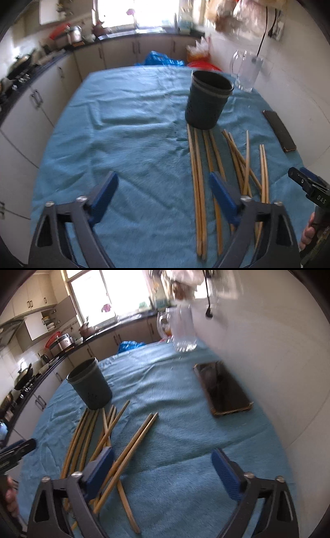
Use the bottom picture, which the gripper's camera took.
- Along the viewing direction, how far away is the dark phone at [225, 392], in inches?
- It's about 8.5 in away.
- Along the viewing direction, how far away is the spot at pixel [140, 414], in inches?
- It's about 9.2 in away.
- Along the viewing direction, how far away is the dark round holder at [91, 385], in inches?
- It's about 9.1 in away.
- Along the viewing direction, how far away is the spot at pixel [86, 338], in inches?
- It's about 50.8 in away.
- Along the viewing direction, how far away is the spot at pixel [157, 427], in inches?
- It's about 8.1 in away.
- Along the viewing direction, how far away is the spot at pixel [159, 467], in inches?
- It's about 6.4 in away.
